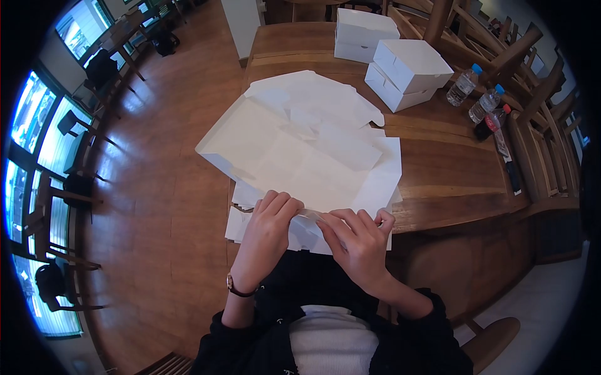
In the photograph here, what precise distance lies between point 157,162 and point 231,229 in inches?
55.66

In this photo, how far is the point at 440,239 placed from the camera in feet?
2.353

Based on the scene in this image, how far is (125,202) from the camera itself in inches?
45.28

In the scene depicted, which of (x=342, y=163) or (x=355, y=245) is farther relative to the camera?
(x=342, y=163)

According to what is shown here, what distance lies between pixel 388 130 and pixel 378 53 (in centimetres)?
19.0

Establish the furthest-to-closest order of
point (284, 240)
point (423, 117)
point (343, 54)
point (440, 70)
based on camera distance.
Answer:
point (343, 54), point (423, 117), point (440, 70), point (284, 240)

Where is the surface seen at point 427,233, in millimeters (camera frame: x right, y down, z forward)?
(586, 195, 731)

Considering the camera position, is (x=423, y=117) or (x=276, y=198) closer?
(x=276, y=198)

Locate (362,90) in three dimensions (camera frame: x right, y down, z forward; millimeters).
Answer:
(158, -256, 424)

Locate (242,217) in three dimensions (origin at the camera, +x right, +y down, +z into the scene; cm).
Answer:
(-10.5, 4.8, 34.0)

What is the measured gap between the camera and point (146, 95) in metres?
1.594

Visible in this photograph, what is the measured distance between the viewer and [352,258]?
23.6 cm

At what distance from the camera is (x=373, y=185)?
12.99 inches

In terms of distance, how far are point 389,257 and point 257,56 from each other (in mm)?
845

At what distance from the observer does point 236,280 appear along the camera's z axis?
0.244 metres

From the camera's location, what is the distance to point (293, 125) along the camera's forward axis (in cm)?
38.0

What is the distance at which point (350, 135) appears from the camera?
38.2 cm

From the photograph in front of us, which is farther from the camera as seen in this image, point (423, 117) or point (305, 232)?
point (423, 117)

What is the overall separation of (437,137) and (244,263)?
50.5 cm

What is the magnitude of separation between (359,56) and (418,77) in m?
0.229

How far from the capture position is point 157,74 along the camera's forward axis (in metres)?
1.691

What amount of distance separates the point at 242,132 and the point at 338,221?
0.855 feet

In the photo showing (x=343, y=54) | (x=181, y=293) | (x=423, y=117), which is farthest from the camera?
(x=181, y=293)
